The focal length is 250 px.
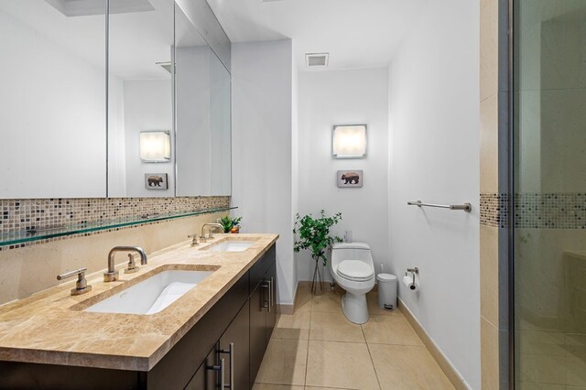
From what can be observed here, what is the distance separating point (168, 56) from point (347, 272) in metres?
2.25

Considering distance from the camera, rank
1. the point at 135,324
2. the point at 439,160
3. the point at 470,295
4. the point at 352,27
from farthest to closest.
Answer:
the point at 352,27, the point at 439,160, the point at 470,295, the point at 135,324

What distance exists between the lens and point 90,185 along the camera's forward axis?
1.09 metres

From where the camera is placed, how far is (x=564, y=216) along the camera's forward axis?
1.03 meters

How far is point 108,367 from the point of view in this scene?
56cm

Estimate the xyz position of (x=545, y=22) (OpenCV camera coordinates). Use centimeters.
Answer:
(106, -72, 106)

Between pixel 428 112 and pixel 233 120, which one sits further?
pixel 233 120

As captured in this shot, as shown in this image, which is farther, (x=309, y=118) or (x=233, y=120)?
(x=309, y=118)

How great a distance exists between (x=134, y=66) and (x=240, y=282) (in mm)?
1252

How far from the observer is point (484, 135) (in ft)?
4.22

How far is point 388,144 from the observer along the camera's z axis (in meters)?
3.04

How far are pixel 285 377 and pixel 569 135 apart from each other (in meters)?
1.95

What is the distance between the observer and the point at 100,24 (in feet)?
3.71

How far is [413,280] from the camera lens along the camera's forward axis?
2.12 m

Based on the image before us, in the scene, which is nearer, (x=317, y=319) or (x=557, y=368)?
(x=557, y=368)

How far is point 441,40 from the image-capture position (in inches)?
68.7

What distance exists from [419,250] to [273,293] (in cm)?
128

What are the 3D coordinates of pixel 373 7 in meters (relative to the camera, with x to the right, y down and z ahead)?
(0.66, -1.54, 2.08)

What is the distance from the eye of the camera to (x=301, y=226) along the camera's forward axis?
9.64 feet

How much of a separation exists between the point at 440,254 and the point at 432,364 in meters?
0.79

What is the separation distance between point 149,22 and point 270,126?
1.27 metres

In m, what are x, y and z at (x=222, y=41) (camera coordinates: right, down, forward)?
(-0.67, -1.45, 2.39)

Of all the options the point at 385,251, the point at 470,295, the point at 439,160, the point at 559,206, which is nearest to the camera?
the point at 559,206
